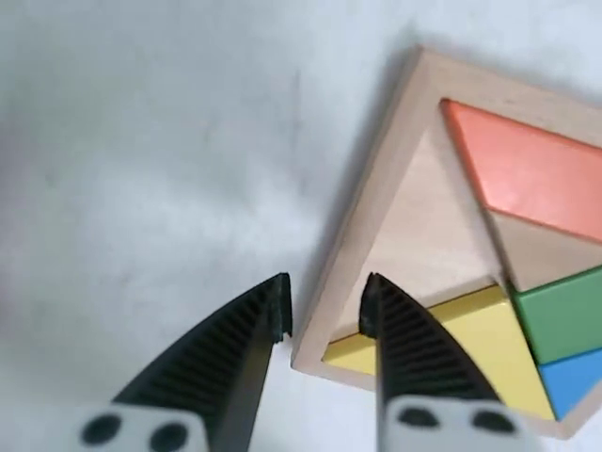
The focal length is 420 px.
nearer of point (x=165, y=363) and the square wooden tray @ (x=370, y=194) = Point (x=165, y=363)
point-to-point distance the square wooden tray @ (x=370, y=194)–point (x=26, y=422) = 20 centimetres
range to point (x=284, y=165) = 13 centimetres
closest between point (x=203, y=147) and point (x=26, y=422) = Point (x=203, y=147)
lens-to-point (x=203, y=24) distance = 11 centimetres
